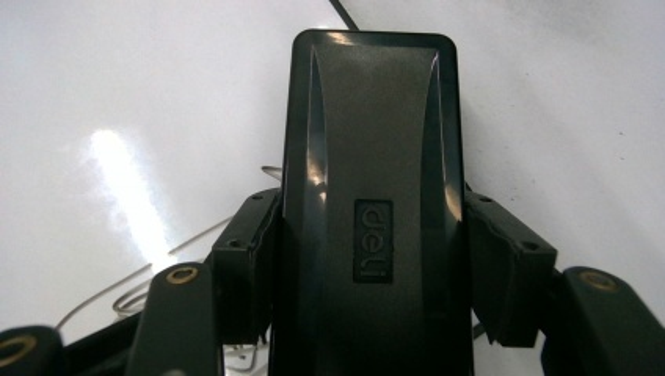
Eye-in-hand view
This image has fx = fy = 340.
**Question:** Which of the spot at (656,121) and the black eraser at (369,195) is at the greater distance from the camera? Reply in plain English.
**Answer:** the spot at (656,121)

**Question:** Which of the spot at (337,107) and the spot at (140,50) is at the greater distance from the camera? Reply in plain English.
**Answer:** the spot at (140,50)

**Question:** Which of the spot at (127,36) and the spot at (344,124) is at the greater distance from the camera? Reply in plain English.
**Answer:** the spot at (127,36)

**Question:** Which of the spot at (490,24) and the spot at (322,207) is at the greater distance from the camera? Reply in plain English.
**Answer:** the spot at (490,24)

